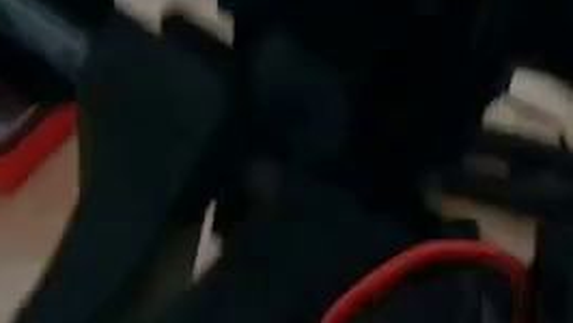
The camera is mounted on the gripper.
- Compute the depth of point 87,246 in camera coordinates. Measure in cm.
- Looks like 12 cm.
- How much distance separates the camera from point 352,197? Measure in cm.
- Point 352,197 sits about 13 cm away.
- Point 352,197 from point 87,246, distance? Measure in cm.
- About 4 cm apart.
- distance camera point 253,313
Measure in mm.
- The depth is 121 mm.
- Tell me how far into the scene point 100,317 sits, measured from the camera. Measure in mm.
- 118 mm, roughly.
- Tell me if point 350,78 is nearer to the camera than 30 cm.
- Yes.
